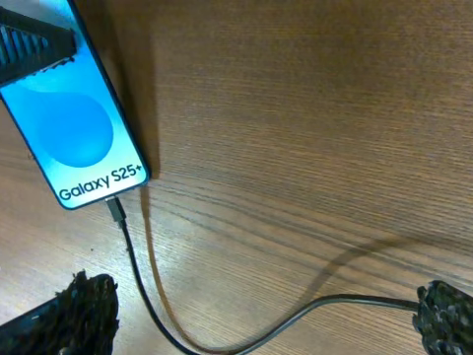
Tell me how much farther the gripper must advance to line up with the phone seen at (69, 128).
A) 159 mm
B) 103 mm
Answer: A
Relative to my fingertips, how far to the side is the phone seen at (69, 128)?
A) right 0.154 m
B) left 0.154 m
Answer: B
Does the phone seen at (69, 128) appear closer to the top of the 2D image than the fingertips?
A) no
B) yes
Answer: B
